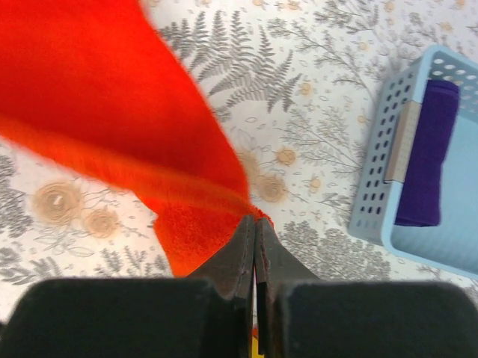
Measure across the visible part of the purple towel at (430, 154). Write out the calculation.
Physical size ≈ 15.4 cm
Opposite edges: (416, 226), (445, 81)
Apparent size = √((445 − 416)² + (226 − 81)²) = 148 px
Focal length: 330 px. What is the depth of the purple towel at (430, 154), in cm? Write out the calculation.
Distance = focal length × physical size ÷ apparent size = 330 × 15.4 ÷ 148 = 34.3 cm
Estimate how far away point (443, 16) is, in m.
0.422
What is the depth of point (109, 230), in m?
0.306
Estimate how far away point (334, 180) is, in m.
0.371
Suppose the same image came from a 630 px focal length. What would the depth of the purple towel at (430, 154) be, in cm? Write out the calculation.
Distance = focal length × physical size ÷ apparent size = 630 × 15.4 ÷ 148 = 65.6 cm
